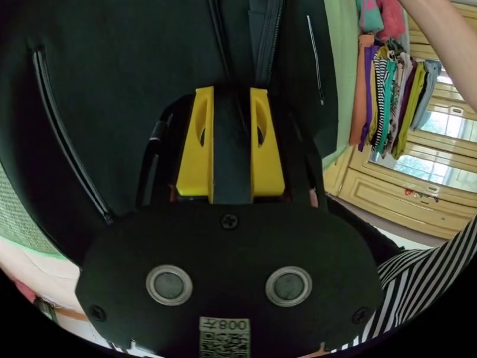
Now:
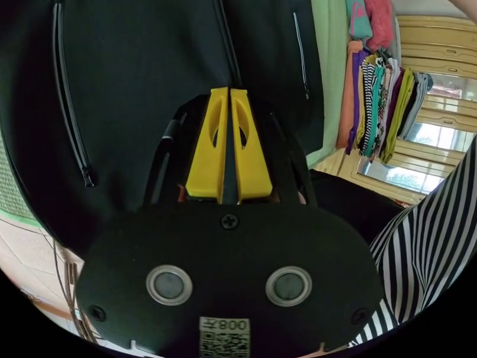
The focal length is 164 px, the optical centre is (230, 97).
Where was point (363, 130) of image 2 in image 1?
[375, 126]
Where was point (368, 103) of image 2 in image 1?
[380, 99]
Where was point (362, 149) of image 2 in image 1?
[374, 145]
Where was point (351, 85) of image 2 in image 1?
[363, 81]
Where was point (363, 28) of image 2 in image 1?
[374, 20]
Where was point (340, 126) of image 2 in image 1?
[353, 122]
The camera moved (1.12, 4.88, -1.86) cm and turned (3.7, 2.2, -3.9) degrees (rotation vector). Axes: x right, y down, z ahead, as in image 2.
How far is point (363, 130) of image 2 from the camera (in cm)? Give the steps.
Same point in image 1: (375, 126)
Lens distortion: too large to triangulate
Estimated depth ≈ 48.6 cm
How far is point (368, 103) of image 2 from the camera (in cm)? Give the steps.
Same point in image 1: (380, 99)
Lens distortion: too large to triangulate
Estimated depth ≈ 46.4 cm
